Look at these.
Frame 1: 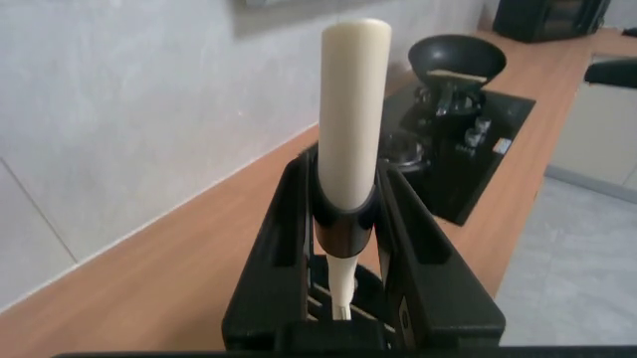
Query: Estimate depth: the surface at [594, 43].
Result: approximately 136 cm
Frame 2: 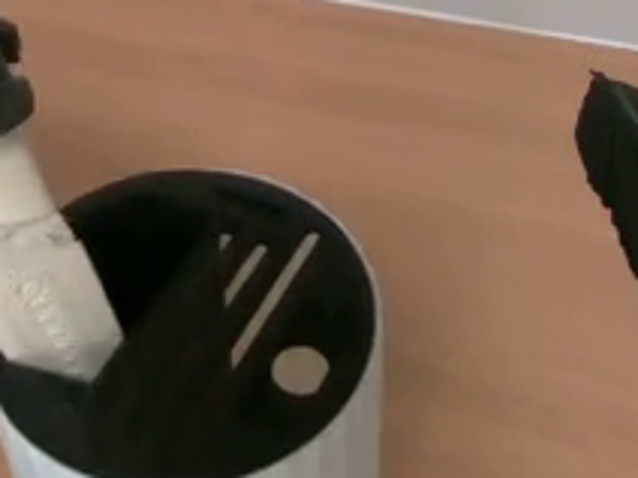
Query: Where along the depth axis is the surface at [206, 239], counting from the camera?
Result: approximately 39 cm
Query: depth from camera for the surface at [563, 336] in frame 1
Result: approximately 121 cm
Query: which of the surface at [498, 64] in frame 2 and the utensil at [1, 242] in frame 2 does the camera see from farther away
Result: the surface at [498, 64] in frame 2
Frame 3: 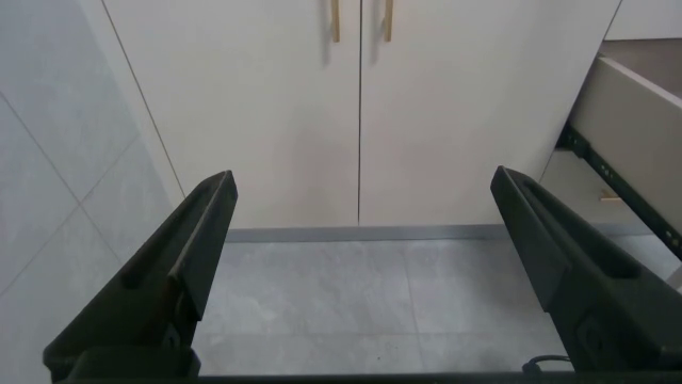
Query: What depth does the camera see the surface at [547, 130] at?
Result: approximately 69 cm
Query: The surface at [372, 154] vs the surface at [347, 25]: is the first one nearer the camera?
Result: nope
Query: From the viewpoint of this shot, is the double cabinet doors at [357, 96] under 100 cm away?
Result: yep
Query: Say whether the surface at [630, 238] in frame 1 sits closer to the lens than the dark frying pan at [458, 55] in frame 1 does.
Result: nope
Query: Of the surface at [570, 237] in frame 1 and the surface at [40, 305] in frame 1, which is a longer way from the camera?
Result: the surface at [570, 237] in frame 1
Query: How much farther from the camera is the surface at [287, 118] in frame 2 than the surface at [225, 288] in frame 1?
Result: 26 cm
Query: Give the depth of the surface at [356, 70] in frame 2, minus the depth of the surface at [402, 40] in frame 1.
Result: -30 cm
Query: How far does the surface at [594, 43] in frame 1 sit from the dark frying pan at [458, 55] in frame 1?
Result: approximately 88 cm
